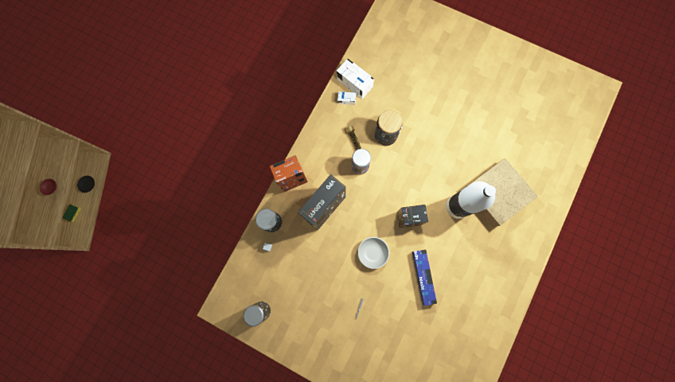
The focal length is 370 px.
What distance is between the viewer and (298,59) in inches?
90.73

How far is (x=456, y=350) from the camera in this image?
1262 mm

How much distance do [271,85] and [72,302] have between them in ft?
5.50

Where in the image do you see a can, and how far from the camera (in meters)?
[256,313], 1.183 meters

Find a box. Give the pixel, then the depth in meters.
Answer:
(288, 173), 1.217 meters

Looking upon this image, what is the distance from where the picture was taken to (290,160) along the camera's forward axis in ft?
4.02

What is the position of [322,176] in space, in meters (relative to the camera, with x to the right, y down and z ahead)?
(-0.055, -0.055, 1.387)

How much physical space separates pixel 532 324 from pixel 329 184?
152.8 cm

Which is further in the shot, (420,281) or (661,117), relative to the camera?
(661,117)

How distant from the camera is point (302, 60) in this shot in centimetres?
230.3

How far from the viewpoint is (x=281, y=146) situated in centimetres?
220.2

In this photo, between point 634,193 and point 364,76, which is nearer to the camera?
point 364,76

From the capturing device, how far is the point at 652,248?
203.8cm

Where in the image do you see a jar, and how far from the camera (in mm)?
[388, 127], 1261 mm

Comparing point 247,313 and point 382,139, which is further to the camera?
point 382,139

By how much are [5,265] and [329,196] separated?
2.14 m

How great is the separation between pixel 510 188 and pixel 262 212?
864 mm

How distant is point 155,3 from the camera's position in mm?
2404

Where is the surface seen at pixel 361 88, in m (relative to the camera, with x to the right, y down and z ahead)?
(0.090, -0.379, 1.370)

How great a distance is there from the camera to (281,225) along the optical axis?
1352mm
